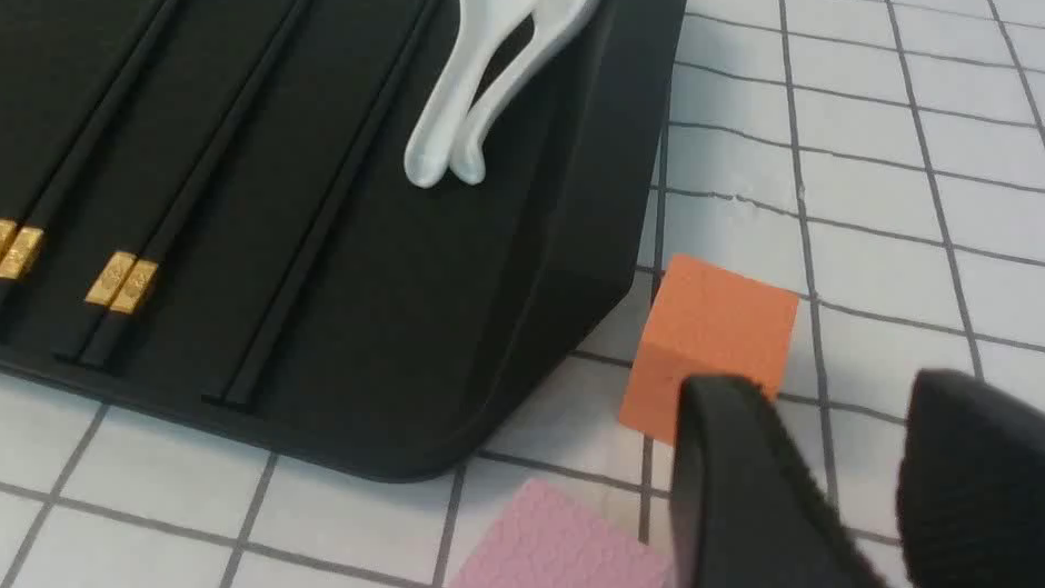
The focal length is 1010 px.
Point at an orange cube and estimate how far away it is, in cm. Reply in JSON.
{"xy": [699, 346], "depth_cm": 26.5}
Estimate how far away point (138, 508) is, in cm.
25.9
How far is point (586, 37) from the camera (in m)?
0.40
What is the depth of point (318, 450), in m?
0.26
